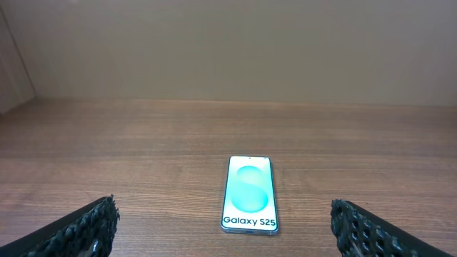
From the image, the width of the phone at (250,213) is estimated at 68mm.
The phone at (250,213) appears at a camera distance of 295mm.
